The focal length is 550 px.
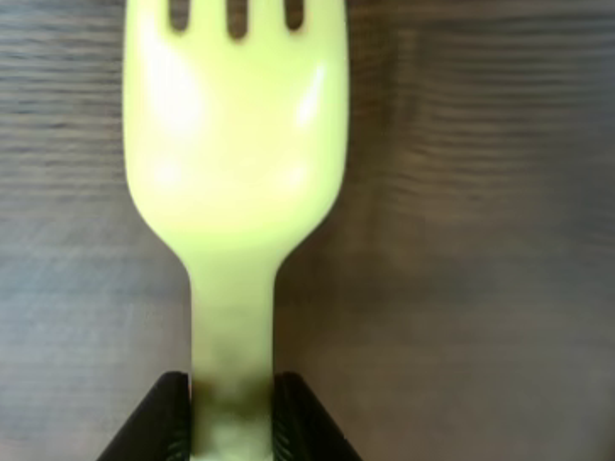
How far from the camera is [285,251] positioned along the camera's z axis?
8.6cm

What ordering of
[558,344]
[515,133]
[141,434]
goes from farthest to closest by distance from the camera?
[558,344], [515,133], [141,434]

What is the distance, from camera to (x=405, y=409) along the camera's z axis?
0.392ft

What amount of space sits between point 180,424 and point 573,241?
0.075 m

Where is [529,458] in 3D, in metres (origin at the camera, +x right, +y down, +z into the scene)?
(0.048, 0.050, 0.130)

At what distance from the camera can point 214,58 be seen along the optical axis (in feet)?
0.246

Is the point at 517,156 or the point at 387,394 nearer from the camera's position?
the point at 517,156

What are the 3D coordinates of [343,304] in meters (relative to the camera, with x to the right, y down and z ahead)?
(0.006, 0.014, 0.106)

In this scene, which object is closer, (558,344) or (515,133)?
(515,133)

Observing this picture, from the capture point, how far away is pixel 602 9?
8.6cm

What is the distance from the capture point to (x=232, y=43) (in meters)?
0.075

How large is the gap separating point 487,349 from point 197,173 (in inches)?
2.74

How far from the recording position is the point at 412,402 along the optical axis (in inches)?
4.67

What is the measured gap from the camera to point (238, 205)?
0.264 ft

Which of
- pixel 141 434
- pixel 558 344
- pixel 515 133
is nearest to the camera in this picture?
pixel 141 434

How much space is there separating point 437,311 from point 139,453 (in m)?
0.063

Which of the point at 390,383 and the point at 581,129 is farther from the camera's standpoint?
the point at 390,383

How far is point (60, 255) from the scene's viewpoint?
95 millimetres

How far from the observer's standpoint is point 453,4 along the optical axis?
0.083m

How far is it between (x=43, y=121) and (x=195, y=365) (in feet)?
0.154

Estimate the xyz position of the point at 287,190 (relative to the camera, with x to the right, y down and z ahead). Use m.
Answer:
(-0.003, -0.006, 0.081)
